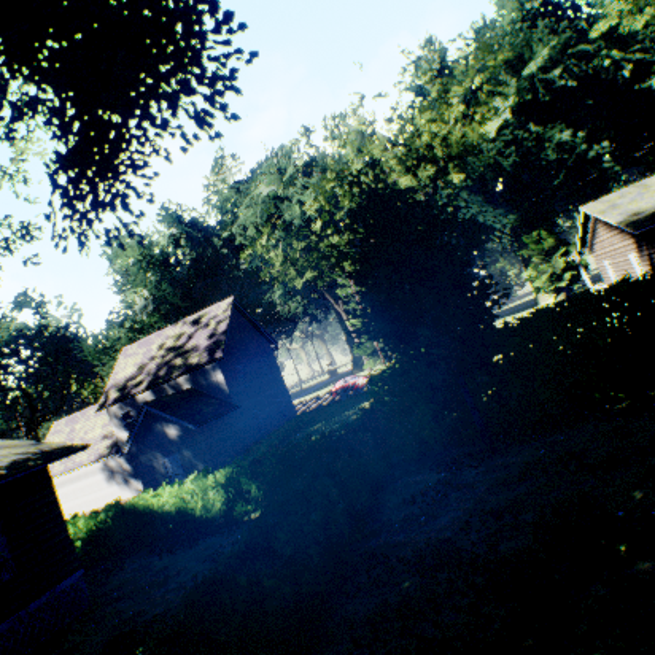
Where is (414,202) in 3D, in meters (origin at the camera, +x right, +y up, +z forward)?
(2.47, 3.62, 14.99)

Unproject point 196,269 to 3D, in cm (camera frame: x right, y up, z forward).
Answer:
(-2032, 895, 7671)

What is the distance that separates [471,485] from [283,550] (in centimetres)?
630

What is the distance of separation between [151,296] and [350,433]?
186 ft

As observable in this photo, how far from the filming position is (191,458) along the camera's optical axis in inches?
1162

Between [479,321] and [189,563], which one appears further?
[189,563]

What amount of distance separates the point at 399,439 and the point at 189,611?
11.0 m

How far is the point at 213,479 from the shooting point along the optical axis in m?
18.7

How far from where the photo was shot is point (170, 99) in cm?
1212

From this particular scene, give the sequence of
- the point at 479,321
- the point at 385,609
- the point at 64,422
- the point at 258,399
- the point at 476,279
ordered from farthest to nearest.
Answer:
the point at 64,422 > the point at 258,399 > the point at 476,279 > the point at 479,321 > the point at 385,609

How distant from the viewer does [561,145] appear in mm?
58801

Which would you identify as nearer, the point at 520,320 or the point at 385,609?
the point at 385,609

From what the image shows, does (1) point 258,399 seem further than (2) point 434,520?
Yes

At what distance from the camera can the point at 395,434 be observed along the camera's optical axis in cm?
1694

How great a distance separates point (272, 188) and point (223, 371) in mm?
45128

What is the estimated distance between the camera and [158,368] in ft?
121

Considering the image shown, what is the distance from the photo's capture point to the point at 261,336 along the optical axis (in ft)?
141

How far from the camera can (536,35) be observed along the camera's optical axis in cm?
5558

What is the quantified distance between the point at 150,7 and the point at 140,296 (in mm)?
60400

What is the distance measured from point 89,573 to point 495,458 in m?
15.3

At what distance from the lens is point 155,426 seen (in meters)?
30.1

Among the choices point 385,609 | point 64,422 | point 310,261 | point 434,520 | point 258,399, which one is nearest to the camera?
point 385,609

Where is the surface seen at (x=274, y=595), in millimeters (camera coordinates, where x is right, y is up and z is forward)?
(-843, -4143, 7906)
